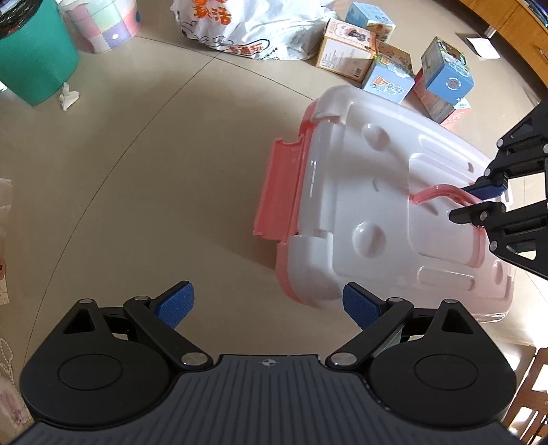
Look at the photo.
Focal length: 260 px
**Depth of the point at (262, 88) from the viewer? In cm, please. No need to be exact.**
It's 40 cm away.

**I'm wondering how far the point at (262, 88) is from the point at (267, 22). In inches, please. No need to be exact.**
My estimate is 5 in.

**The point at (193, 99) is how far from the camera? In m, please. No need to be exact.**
Somewhere near 0.39 m.

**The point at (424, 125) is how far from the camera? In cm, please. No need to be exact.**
The point at (424, 125) sits about 22 cm away.

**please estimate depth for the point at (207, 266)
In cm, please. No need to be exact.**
Looks like 33 cm.

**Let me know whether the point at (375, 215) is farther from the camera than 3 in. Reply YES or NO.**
YES

